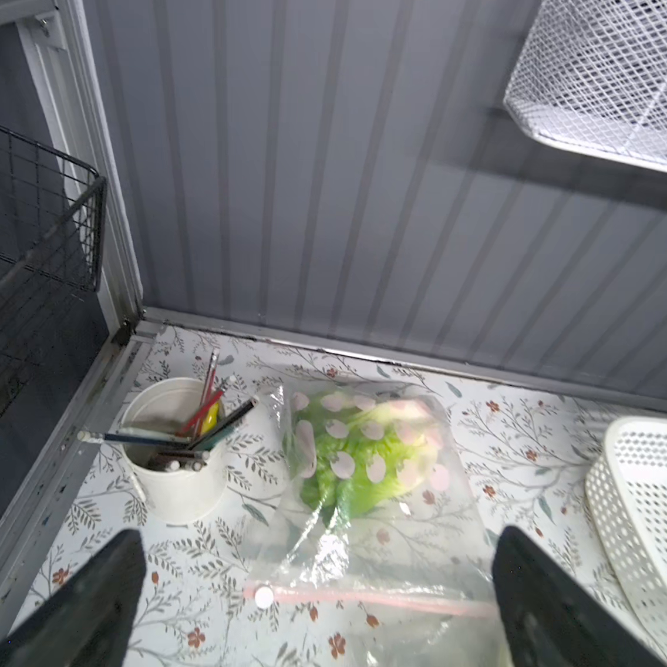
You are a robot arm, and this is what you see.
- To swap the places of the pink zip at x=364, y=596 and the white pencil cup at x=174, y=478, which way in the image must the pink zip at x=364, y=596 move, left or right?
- left
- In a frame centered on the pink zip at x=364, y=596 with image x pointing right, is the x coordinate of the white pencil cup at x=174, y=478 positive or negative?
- negative
